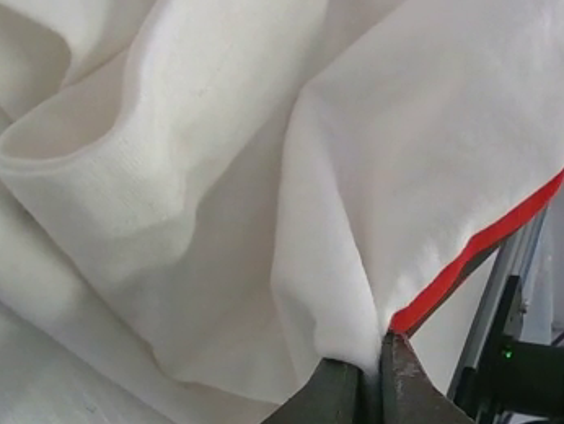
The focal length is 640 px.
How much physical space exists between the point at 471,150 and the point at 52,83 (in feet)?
0.332

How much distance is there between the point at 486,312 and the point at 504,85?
36.5 centimetres

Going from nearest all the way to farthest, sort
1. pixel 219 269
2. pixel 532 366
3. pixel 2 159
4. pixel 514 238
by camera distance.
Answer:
pixel 2 159
pixel 219 269
pixel 532 366
pixel 514 238

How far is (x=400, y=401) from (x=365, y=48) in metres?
0.117

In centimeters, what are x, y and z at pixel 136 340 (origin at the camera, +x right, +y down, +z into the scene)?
(-3.5, 3.2, 16.1)

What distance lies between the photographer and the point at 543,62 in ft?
0.597

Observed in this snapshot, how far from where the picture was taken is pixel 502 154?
17.1cm

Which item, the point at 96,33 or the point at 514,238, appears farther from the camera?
the point at 514,238

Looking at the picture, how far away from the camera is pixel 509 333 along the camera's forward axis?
54.6 cm

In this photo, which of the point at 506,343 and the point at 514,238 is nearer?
the point at 506,343

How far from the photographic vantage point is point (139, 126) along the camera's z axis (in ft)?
0.410

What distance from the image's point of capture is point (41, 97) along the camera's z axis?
0.135 meters

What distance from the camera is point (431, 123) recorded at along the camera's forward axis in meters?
0.172

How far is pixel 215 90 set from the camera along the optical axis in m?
0.154

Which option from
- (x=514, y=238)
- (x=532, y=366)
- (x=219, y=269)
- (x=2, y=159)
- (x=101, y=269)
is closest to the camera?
(x=2, y=159)

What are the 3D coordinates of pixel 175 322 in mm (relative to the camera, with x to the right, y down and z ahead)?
(-26, 28, 164)

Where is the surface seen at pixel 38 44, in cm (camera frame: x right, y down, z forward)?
(-4.5, -3.1, 13.2)

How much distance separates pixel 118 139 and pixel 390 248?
6.2 centimetres

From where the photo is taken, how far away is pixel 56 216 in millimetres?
129

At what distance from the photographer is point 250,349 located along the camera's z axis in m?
0.164

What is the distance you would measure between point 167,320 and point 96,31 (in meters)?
0.068

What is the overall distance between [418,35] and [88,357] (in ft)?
0.397

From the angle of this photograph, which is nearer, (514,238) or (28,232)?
(28,232)
